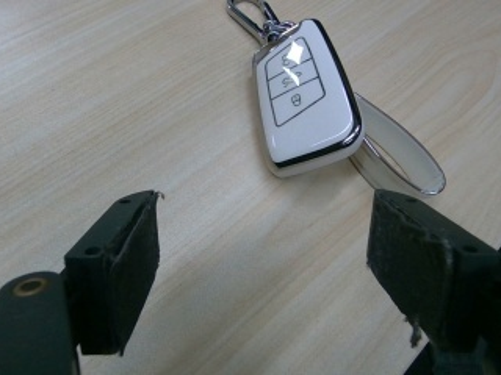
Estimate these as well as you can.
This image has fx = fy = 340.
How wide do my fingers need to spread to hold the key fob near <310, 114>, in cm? 3.7 centimetres or so.
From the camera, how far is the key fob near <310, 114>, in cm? Estimated at 13.4 centimetres.
